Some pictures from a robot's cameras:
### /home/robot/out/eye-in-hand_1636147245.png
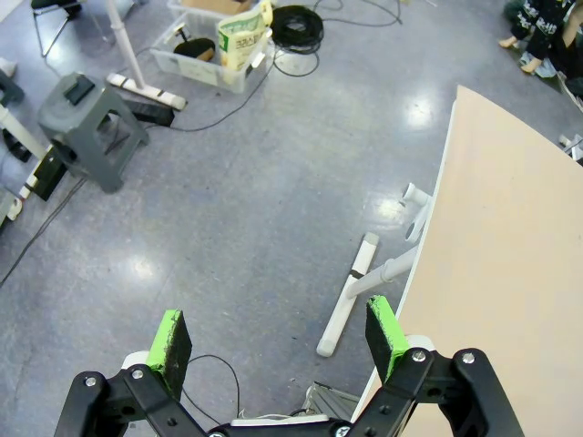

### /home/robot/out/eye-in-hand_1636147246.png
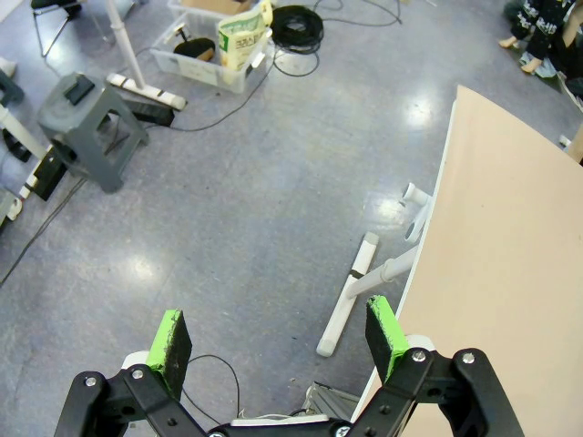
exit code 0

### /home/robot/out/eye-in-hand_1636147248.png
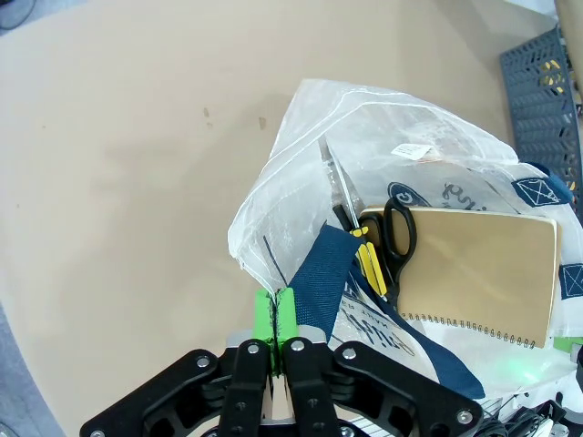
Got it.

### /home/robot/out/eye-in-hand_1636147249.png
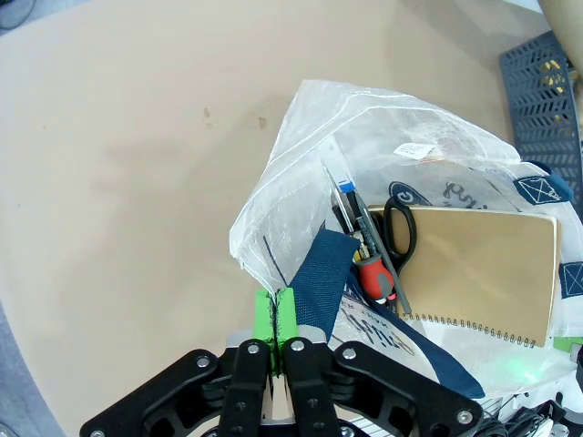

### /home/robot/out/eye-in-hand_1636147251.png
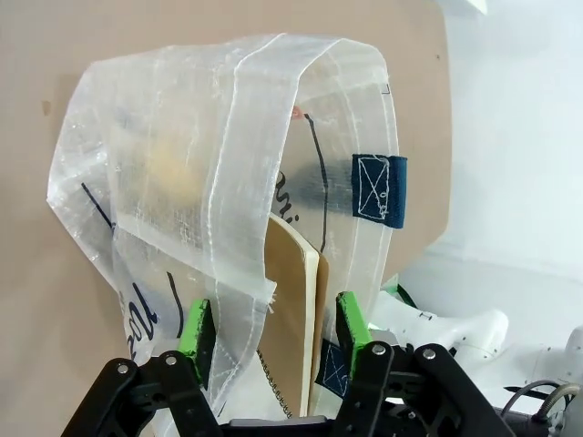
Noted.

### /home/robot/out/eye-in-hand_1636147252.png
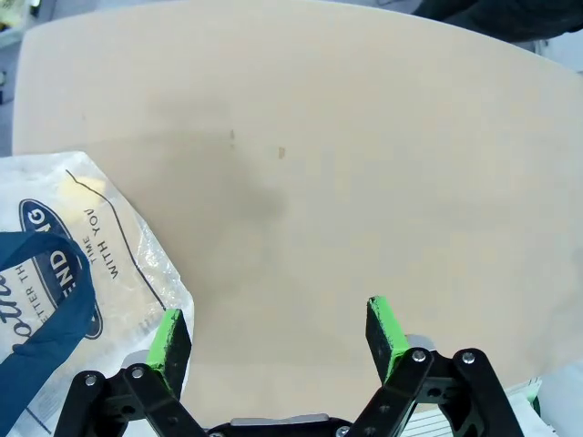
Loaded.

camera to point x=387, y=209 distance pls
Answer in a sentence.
In camera coordinates, point x=387, y=209 has a depth of 0.39 metres.

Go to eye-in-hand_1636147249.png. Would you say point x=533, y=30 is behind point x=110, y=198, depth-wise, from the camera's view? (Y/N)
Y

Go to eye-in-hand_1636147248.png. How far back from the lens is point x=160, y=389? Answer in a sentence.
Judging by eye, point x=160, y=389 is 0.09 metres from the camera.

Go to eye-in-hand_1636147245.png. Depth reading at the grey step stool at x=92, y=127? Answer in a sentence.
The camera sees the grey step stool at x=92, y=127 at a depth of 1.10 metres.

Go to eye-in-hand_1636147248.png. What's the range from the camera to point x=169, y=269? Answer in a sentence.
Point x=169, y=269 sits 0.34 metres from the camera.

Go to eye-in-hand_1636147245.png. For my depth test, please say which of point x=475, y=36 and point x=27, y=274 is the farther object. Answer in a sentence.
Given point x=475, y=36 and point x=27, y=274, the farther one from the lens is point x=475, y=36.

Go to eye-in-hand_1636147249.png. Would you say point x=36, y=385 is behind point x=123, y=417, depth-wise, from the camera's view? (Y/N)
Y

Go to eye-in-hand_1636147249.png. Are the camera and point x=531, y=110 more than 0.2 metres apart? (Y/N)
Y

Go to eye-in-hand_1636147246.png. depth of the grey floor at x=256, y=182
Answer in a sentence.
The image puts the grey floor at x=256, y=182 at a depth of 1.41 metres.

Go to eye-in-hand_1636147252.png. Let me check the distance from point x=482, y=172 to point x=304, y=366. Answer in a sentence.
In the real scene, point x=482, y=172 and point x=304, y=366 are separated by 0.35 metres, point to point.

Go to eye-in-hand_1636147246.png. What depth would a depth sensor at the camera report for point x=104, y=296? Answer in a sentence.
Point x=104, y=296 appears at a camera distance of 1.23 metres.

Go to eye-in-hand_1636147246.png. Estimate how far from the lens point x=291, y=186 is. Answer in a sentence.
The image puts point x=291, y=186 at a depth of 1.41 metres.

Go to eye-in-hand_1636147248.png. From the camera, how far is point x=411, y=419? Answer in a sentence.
The camera is separated from point x=411, y=419 by 0.08 metres.

